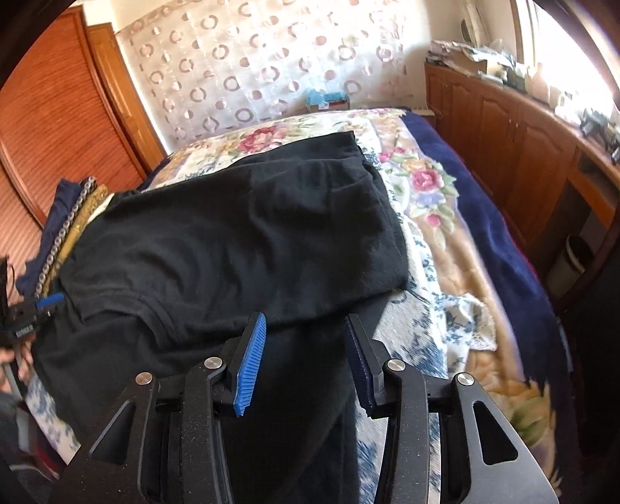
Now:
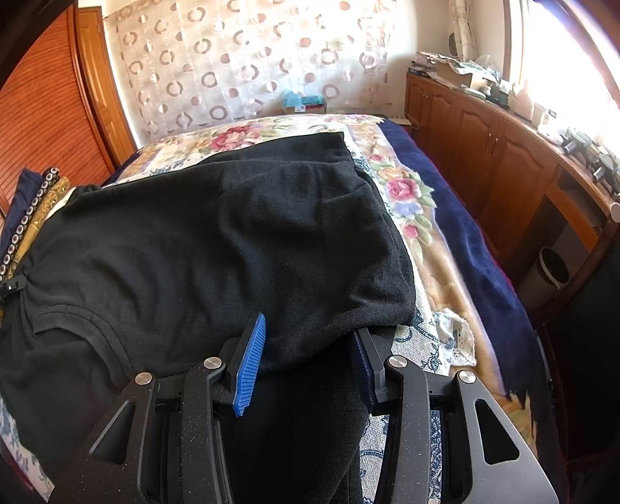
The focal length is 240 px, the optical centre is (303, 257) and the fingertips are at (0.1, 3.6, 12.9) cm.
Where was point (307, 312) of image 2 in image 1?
[319, 281]
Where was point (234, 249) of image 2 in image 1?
[260, 233]
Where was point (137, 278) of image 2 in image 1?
[180, 261]
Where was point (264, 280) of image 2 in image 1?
[285, 255]
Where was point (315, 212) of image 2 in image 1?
[324, 199]
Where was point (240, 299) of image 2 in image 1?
[265, 271]
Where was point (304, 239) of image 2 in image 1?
[316, 221]
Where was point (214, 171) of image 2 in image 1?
[242, 172]
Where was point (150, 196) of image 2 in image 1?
[187, 196]
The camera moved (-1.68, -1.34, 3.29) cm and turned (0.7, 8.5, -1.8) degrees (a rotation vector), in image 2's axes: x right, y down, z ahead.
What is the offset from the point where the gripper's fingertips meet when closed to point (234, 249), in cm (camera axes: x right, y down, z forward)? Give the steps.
In image 1: (260, 233)
Lens distortion: small
With the camera's turn undone = (260, 233) rotated by (-0.7, -8.5, 1.8) degrees = (223, 233)
Parallax in y = 233 − 249 = -16 px
Pixels from centre = 233 − 257 = -24 px
Depth = (focal length × move down − pixels from centre × move ahead) ÷ parallax = (240 × (-1.34) − (-24) × 3.29) ÷ (-16) = (-321.6 − (-78.96)) ÷ (-16) = -242.64 ÷ (-16) = 15.2 cm
Right of the camera = (x − centre x) × depth ÷ focal length = (234 − 303) × 15.2 ÷ 240 = -4.4 cm
Down from the camera = (y − centre y) × depth ÷ focal length = (249 − 257) × 15.2 ÷ 240 = -0.5 cm
Offset = (right, down, depth) − fingertips = (-4.4, -0.5, 15.2) − (0.1, 3.6, 12.9) = (-4.5, -4.1, 2.3) cm
Would closing now pinch that exact spot? no
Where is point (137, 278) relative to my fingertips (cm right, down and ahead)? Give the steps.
In image 1: (180, 261)
Lens distortion: too large to triangulate
Depth by eye ≈ 16.1 cm
Right of the camera ≈ -13.5 cm
Down from the camera ≈ 1.7 cm
Offset = (right, down, depth) − fingertips = (-13.5, 1.7, 16.1) − (0.1, 3.6, 12.9) = (-13.6, -1.9, 3.2) cm
Would closing now pinch that exact spot? no
